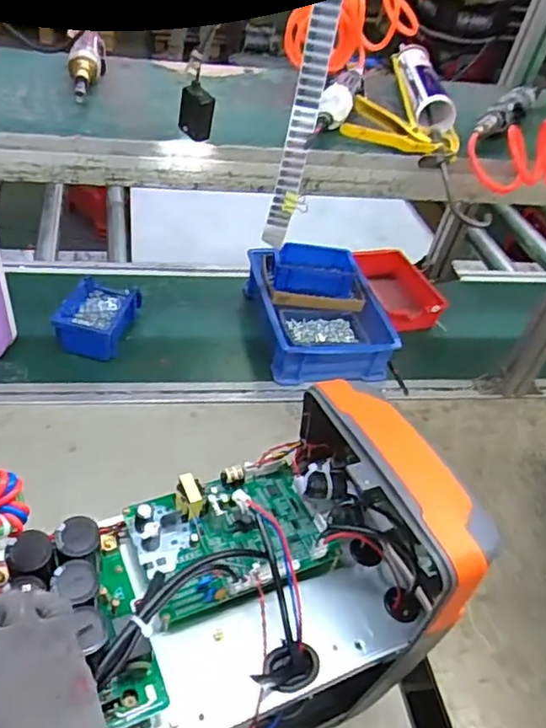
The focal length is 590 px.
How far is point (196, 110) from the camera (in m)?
0.64
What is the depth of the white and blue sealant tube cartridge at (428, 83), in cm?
85.7
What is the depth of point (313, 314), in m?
1.02
